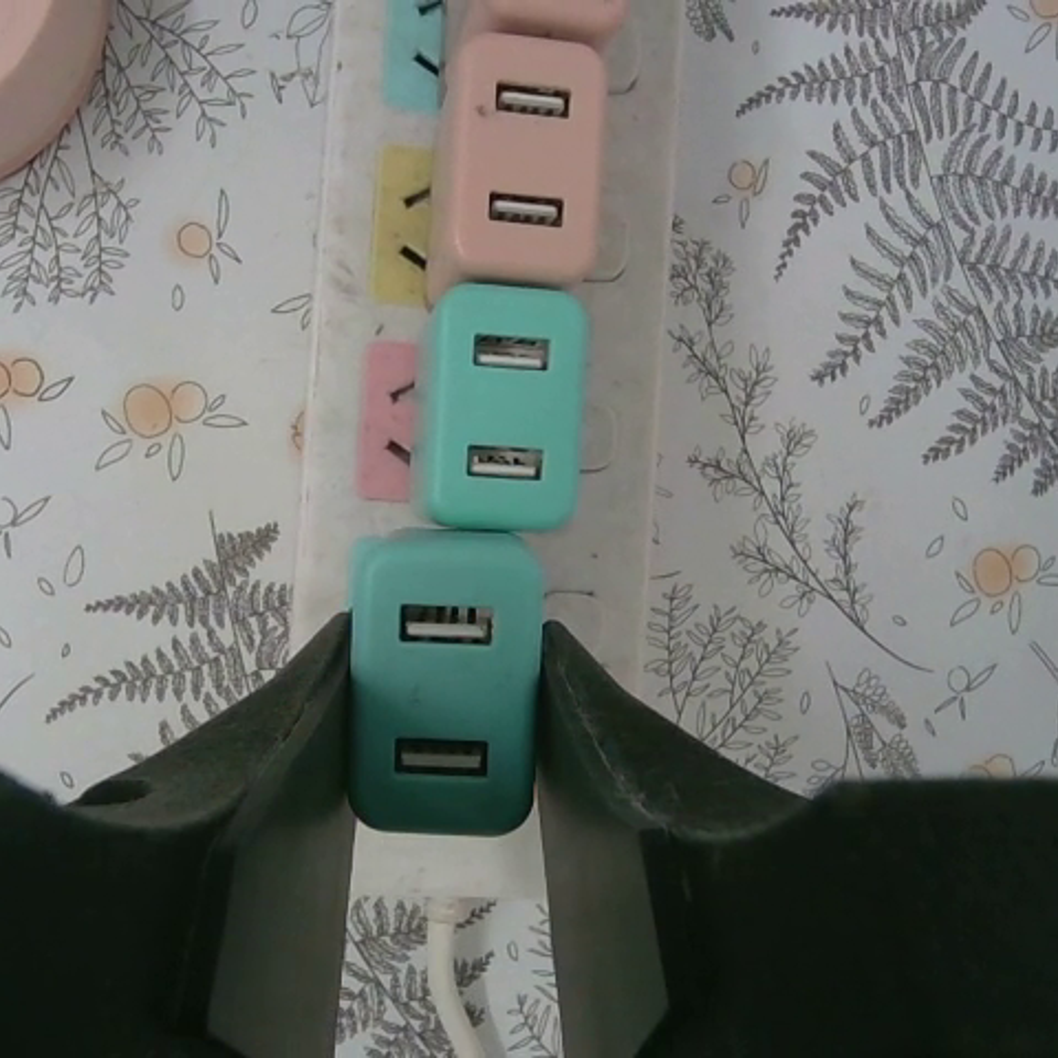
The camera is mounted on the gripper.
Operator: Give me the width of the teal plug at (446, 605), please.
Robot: about 3 cm
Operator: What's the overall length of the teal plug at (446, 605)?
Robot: about 4 cm
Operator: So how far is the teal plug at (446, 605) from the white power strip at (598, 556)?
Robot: about 8 cm
